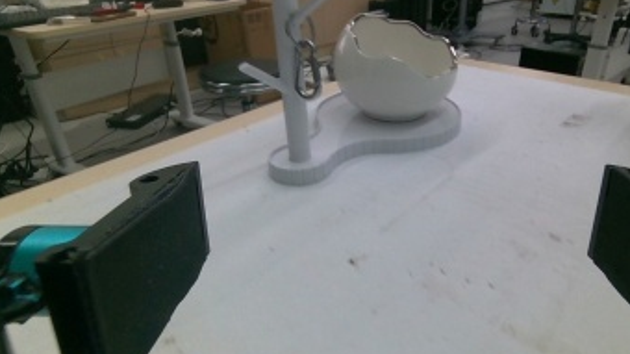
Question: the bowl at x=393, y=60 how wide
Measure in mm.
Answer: Approximately 124 mm.

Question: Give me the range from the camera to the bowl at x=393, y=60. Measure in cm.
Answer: Depth: 38.2 cm.

